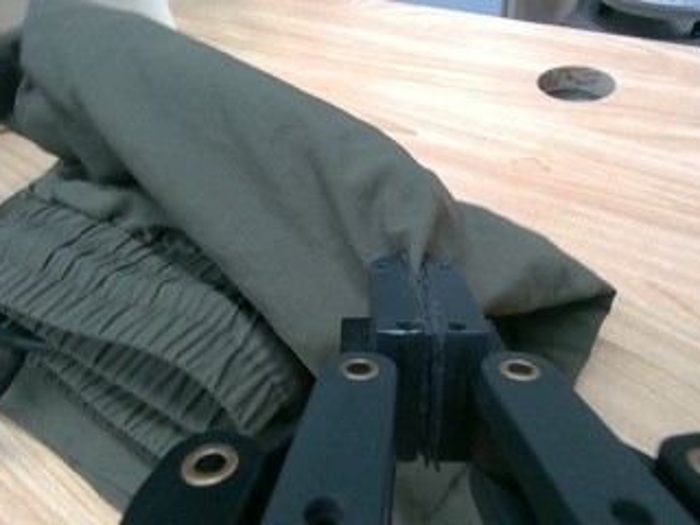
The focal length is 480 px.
1. Find the depth of the surface at x=130, y=237.
A. 18.2 cm B. 38.3 cm
A
2. Please report the distance between the lens and the surface at x=679, y=88.
A. 16.2 cm B. 29.4 cm
B
3. How long would a straight line from the surface at x=668, y=123 to the surface at x=171, y=143 be?
A. 39.3 cm B. 13.1 cm C. 18.9 cm D. 27.3 cm
D
4. Identify whichever of the surface at x=261, y=134 and the surface at x=668, y=123 lies farther from the camera.
A. the surface at x=261, y=134 B. the surface at x=668, y=123
B
5. how much behind the surface at x=372, y=248 is the surface at x=171, y=143
A. 3.6 cm B. 7.2 cm
A
6. Is the camera more than 30 cm away from the surface at x=187, y=414?
A. Yes B. No
B
